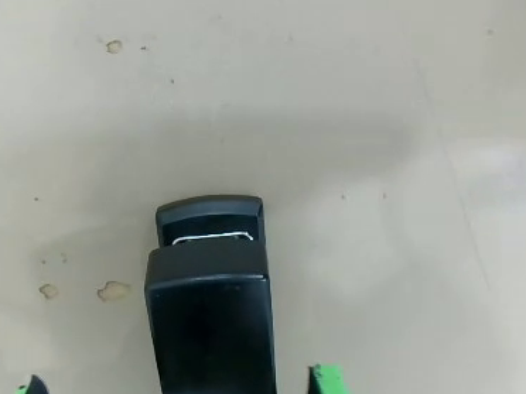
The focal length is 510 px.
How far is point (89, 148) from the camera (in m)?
0.152
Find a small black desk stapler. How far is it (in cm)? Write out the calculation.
Position in the image: (209, 386)
Edges: (160, 384), (274, 375)
Apparent size = √((274 - 160)² + (384 - 375)²) = 114 px
True size ≈ 2.6 cm
Distance from the camera = focal length × true size / apparent size = 510 × 2.6 / 114 = 11.6 cm
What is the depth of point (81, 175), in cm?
15.4
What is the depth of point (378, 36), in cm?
14.4
